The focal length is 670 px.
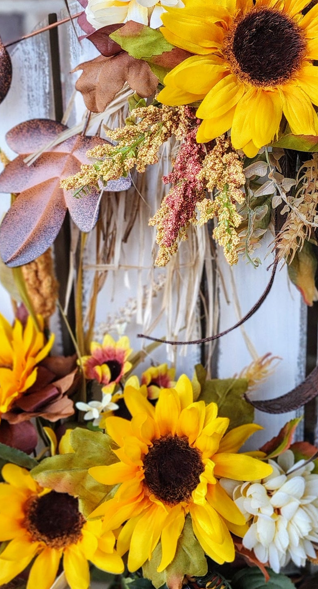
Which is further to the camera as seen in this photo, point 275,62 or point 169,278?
point 169,278

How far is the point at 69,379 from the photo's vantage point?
658mm

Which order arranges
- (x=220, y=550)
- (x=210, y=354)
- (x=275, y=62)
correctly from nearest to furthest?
(x=275, y=62) < (x=220, y=550) < (x=210, y=354)

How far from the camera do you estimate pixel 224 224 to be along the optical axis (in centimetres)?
46

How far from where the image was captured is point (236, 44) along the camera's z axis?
18.1 inches

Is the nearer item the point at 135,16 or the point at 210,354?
the point at 135,16

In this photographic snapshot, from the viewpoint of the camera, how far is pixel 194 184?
490mm

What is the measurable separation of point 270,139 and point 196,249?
169 millimetres

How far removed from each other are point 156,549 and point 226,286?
233 millimetres

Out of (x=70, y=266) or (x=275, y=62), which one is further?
(x=70, y=266)

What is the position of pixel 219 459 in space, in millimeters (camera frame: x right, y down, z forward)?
(50, 136, 572)

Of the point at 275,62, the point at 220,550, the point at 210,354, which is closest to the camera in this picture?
the point at 275,62

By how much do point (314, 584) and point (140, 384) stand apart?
28 centimetres

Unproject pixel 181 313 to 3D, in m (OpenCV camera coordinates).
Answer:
(0.02, 0.02, 0.63)

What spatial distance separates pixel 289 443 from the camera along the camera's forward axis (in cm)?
63

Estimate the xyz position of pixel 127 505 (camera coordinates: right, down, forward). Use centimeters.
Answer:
(-3, 17, 57)

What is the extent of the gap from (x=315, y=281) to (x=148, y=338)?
0.52 feet

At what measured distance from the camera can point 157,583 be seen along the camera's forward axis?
579 millimetres

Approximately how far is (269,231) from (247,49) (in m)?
0.17

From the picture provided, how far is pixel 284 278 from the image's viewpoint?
61 centimetres

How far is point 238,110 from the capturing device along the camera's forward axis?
1.50 feet

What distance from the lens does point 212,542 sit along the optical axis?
0.55m

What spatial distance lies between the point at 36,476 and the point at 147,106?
324 mm
